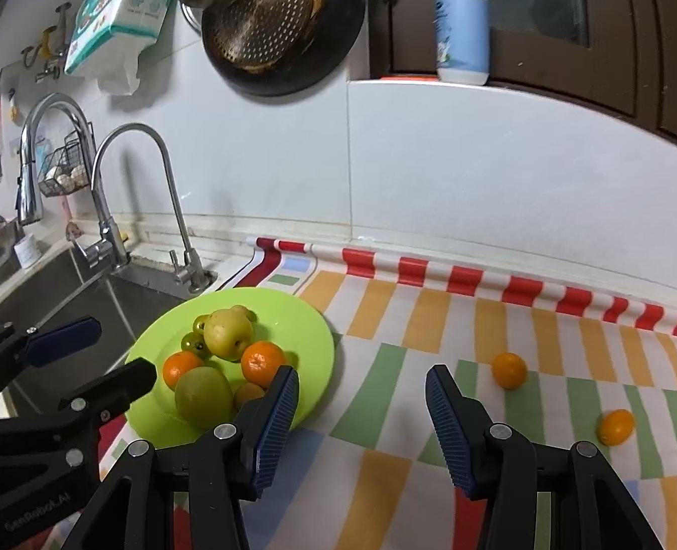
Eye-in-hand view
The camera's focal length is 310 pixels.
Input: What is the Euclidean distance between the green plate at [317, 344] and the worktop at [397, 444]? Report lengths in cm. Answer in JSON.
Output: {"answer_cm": 11.9}
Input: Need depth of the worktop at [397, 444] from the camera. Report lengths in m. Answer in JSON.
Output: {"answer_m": 0.206}
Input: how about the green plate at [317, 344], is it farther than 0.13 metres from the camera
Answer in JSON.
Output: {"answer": true}
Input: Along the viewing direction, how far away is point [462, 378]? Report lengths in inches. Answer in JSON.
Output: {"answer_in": 10.0}
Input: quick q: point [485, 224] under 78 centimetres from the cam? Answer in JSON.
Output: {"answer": true}
